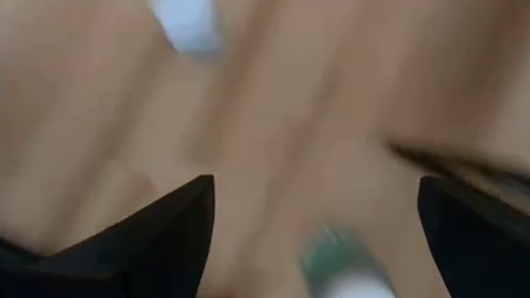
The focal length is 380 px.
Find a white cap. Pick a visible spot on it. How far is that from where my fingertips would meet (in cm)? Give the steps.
Where the fingertips would meet: pixel (321, 196), depth ≈ 11.0 cm
White cap: pixel (183, 4), depth ≈ 26.4 cm
Forward = object depth - fingertip depth = 26.4 - 11.0 = 15.4 cm
Right of the fingertips ≈ -8.2 cm
Down from the fingertips ≈ -10.6 cm
Straight-line distance = √(forward² + right² + down²) = √(15.4² + (-8.2)² + (-10.6)²) = 20.4 cm
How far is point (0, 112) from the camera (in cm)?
33.6
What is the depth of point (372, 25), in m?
0.36
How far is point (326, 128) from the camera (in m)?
0.36
